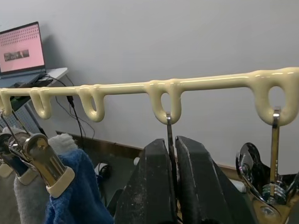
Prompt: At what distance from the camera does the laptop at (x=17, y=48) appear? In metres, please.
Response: Approximately 1.17 m

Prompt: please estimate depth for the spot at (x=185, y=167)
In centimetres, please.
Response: Approximately 8 cm

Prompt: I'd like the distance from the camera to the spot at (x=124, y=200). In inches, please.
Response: Approximately 3 in

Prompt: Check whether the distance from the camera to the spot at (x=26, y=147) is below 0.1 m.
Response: Nope

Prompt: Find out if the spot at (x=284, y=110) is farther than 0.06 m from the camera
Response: Yep

